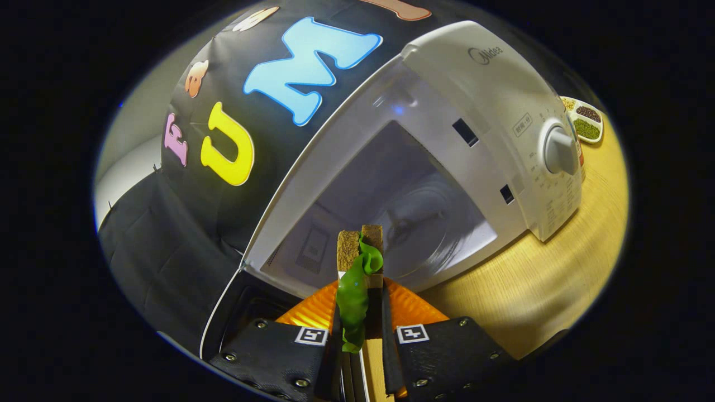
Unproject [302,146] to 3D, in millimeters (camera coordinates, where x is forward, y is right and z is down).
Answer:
(465, -167, -200)

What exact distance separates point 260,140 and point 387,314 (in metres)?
0.587

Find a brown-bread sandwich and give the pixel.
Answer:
(360, 262)

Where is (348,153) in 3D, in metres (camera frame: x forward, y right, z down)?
(0.101, -0.008, -0.036)

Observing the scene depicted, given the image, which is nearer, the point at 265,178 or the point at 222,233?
the point at 265,178

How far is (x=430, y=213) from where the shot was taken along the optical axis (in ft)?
0.876

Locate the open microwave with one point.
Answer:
(491,100)

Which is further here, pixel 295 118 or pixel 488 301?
pixel 295 118

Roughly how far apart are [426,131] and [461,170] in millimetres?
41

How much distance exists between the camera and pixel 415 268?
22.7 centimetres

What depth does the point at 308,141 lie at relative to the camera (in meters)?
0.455

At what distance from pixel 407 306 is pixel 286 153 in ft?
1.730

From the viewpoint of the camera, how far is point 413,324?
0.238 ft

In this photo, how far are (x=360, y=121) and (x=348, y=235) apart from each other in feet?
0.291

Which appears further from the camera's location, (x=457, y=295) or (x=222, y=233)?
(x=222, y=233)

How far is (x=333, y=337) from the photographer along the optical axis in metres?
0.064

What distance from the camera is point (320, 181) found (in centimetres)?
11.2

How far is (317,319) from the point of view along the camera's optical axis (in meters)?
0.078

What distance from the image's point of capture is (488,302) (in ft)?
0.486
